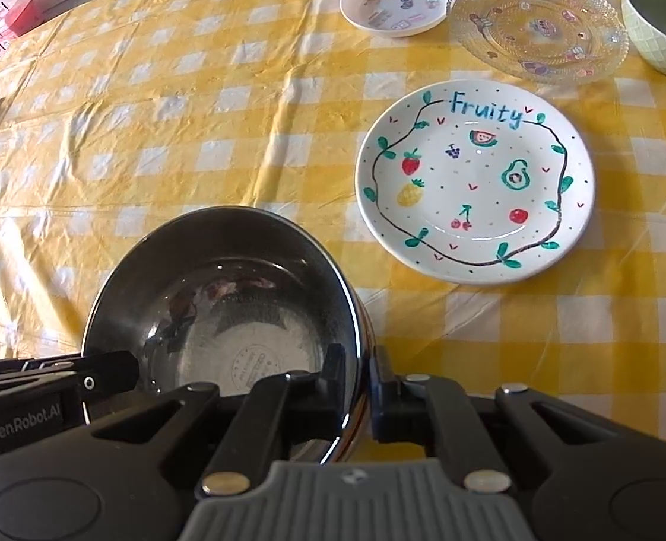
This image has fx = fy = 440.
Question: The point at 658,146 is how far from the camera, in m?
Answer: About 0.237 m.

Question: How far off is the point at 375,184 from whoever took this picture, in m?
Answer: About 0.269 m.

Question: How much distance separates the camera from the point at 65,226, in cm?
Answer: About 34.8 cm.

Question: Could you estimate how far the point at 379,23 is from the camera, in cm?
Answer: About 32.9 cm.

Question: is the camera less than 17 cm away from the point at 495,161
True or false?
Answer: False.

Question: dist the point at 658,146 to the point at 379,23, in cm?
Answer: About 24.1 cm.

